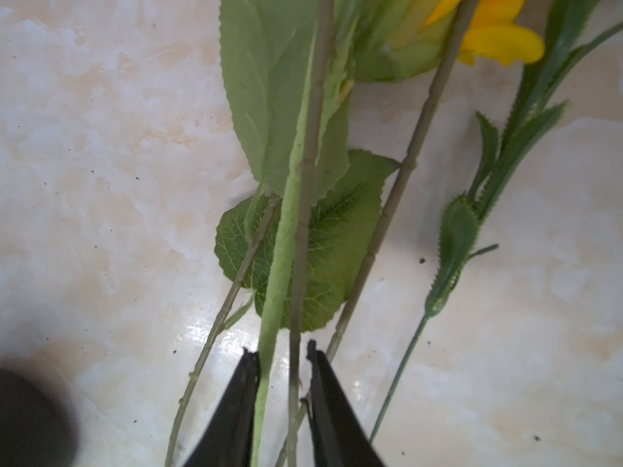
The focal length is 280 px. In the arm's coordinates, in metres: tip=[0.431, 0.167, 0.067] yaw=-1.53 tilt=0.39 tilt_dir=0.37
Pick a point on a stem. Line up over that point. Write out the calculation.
Stem: pixel (223, 313)
Where the gripper would land: (297, 304)
Error right in the picture ≈ -0.041 m
Error up in the picture ≈ -0.007 m
Picture right, in the arm's axes = (cos(yaw), sin(yaw)) = (cos(-1.53), sin(-1.53)) = (0.041, -0.999)
Picture up, in the arm's axes = (-sin(yaw), cos(yaw)) = (0.999, 0.041)
Move = error right · picture right + error up · picture up = -0.041 · (0.041, -0.999) + (-0.007) · (0.999, 0.041) = (-0.009, 0.041) m
Goal = tip + move = (0.431, 0.167) + (-0.009, 0.041) = (0.422, 0.208) m
Distance to move = √((-0.009)² + 0.041²) = 0.042 m
Lined up before moving (within 0.02 m)? 0.042 ≥ 0.02, so no
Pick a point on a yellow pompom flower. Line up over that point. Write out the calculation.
Yellow pompom flower: pixel (411, 3)
Where the gripper would land: (297, 304)
Error right in the picture ≈ 0.034 m
Error up in the picture ≈ 0.103 m
Picture right, in the arm's axes = (cos(yaw), sin(yaw)) = (cos(-1.53), sin(-1.53)) = (0.041, -0.999)
Picture up, in the arm's axes = (-sin(yaw), cos(yaw)) = (0.999, 0.041)
Move = error right · picture right + error up · picture up = 0.034 · (0.041, -0.999) + 0.103 · (0.999, 0.041) = (0.104, -0.030) m
Goal = tip + move = (0.431, 0.167) + (0.104, -0.030) = (0.535, 0.137) m
Distance to move = √(0.104² + (-0.030)²) = 0.108 m
Lined up before moving (within 0.02 m)? 0.108 ≥ 0.02, so no
